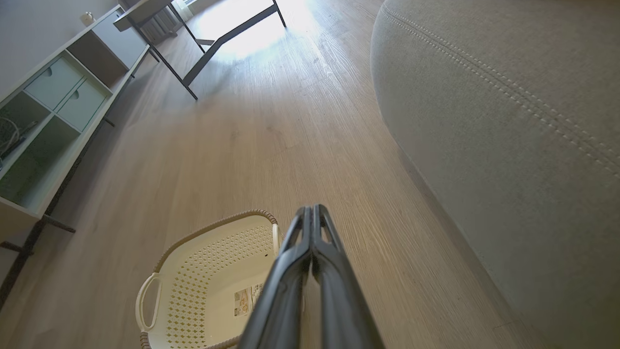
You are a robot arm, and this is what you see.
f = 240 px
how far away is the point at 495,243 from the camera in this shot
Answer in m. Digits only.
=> 0.260
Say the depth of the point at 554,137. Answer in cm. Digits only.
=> 16.0
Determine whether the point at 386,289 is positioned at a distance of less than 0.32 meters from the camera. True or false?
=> false
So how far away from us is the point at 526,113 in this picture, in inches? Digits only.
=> 7.0
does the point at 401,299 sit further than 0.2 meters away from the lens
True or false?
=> true
